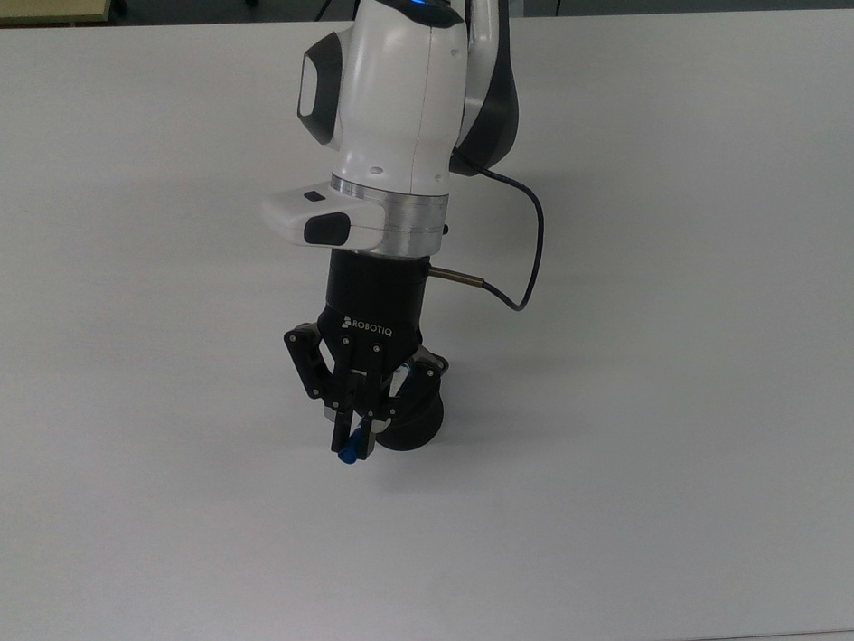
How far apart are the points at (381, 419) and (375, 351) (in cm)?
6.3
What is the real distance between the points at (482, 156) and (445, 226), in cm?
8.2
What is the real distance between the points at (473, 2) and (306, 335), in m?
0.309
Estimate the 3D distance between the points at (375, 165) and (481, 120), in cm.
13.3
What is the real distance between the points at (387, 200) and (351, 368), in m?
0.149
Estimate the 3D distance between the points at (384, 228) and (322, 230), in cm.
4.4
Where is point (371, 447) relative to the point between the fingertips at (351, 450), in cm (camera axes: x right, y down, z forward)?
1.9, -0.5, -1.2
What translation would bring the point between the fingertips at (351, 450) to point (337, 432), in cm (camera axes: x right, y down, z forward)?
-0.9, -1.7, -1.4
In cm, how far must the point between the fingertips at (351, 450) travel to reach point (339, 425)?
3.0
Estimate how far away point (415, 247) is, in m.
0.589
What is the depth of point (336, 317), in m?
0.632
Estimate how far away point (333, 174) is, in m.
0.588
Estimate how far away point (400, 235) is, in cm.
58.0
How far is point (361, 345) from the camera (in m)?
0.634
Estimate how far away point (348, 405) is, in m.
0.664
